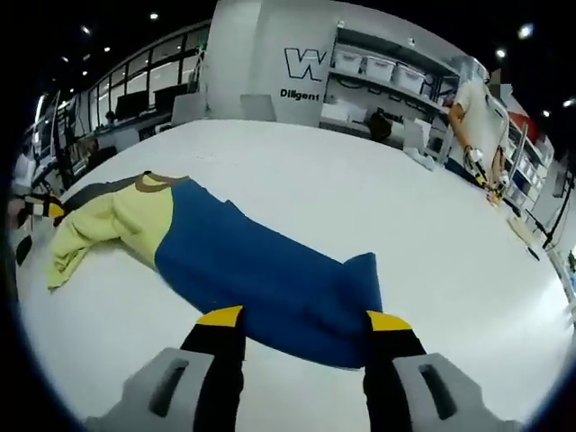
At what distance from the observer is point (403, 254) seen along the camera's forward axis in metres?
0.226

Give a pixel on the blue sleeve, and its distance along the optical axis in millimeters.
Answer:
(270,279), 172 millimeters

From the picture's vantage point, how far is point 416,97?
133.1 centimetres

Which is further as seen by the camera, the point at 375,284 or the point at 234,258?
the point at 234,258

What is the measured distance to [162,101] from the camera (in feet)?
7.154

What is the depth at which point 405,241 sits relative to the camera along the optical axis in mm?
246

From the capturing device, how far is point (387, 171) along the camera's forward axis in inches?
19.09

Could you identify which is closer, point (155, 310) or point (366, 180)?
point (155, 310)

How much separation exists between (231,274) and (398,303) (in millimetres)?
169

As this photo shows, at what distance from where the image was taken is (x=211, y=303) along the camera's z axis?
14.0 cm

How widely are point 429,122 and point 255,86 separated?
96.78 inches

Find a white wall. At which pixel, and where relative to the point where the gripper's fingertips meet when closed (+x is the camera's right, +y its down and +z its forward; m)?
(270,63), offset (-0.381, -2.194, 1.677)

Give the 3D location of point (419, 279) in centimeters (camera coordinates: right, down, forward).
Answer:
(14.9, 6.6, 19.3)

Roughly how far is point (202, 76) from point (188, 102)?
17.24 inches

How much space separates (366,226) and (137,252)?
302 millimetres

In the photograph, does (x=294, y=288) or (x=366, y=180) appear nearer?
(x=294, y=288)

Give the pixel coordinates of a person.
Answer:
(477, 112)

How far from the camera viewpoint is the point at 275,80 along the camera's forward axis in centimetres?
196.3

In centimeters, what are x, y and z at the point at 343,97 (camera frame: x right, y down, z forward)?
(58.4, -166.8, 202.1)

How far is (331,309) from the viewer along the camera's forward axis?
0.479 ft
